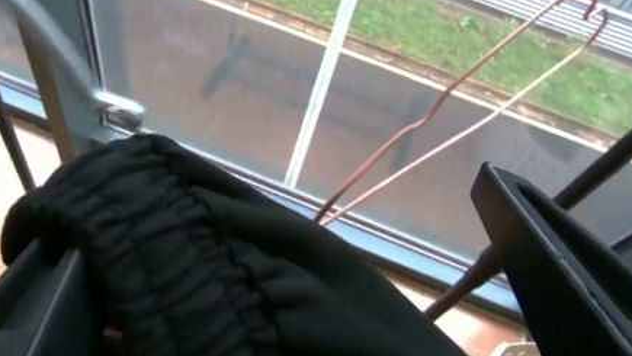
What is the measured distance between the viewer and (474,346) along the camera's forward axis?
4.467ft

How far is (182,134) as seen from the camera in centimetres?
144.7

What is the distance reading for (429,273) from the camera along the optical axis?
144.8cm

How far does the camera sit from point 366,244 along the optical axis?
144.9cm

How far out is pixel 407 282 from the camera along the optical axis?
4.753ft
